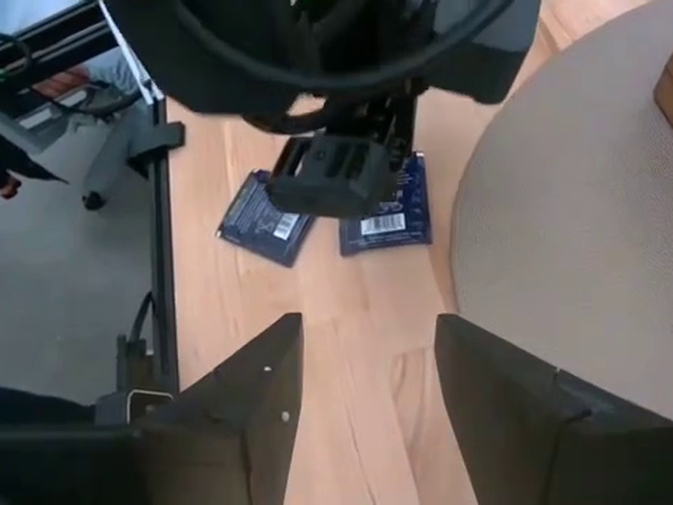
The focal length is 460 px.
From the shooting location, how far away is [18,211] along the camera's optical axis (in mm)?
1742

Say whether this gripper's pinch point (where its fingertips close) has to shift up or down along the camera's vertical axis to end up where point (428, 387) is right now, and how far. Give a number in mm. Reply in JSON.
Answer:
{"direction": "down", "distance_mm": 63}

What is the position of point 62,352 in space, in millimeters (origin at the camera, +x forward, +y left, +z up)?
(1411, 866, -317)

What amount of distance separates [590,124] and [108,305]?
1459 millimetres

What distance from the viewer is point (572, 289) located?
0.898 ft

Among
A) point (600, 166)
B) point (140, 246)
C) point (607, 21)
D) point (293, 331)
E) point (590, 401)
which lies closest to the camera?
point (590, 401)

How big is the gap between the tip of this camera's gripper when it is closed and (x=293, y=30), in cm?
9.1

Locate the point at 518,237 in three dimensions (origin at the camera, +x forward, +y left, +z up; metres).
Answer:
(0.295, -0.117, 0.009)

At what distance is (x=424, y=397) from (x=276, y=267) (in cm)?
14.0

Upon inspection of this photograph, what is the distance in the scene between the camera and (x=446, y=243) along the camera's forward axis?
30.8 cm

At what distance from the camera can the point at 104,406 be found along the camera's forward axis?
0.27 meters

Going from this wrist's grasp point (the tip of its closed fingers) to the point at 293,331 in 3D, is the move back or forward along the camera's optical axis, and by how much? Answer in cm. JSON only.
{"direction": "back", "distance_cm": 1.7}

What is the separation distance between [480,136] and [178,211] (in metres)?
0.25

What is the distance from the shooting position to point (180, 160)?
0.41 meters

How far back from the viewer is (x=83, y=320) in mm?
1434

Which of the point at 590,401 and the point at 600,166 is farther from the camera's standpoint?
the point at 600,166

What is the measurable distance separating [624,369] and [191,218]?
0.33 m

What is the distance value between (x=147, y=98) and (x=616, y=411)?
0.48 m

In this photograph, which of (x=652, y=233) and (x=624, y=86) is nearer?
(x=652, y=233)

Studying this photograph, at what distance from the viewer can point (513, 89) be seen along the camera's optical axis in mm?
340

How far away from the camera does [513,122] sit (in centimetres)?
32.7

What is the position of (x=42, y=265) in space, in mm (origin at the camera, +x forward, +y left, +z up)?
(1585, 1042, -48)

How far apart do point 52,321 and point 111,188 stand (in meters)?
0.50

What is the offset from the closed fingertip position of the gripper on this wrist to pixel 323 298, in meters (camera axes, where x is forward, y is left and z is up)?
(0.210, 0.019, -0.013)

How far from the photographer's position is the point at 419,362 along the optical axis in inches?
11.16

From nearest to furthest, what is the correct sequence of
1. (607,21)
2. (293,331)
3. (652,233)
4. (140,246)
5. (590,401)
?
1. (590,401)
2. (293,331)
3. (652,233)
4. (607,21)
5. (140,246)
